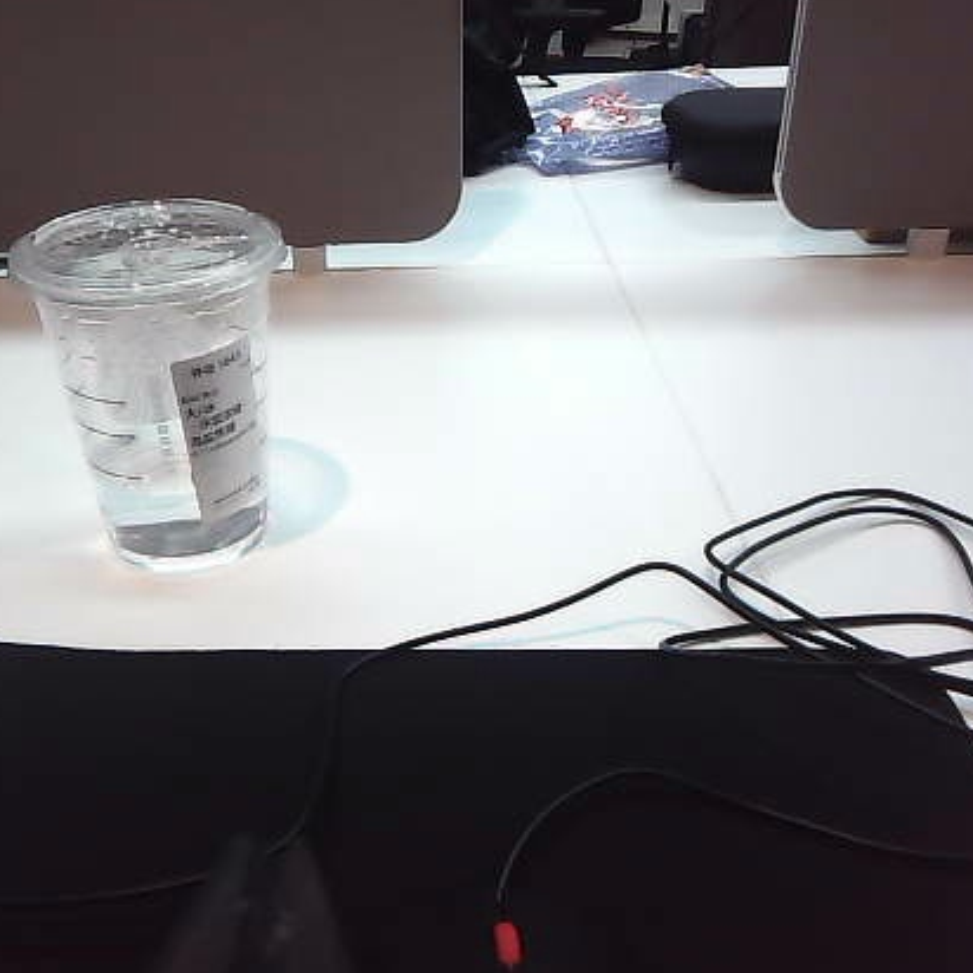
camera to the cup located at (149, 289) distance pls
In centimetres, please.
~35.5 centimetres
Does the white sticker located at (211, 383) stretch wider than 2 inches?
no
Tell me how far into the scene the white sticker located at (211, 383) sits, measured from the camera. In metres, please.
~0.380 metres
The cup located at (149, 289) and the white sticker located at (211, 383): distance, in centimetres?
~4.2 centimetres
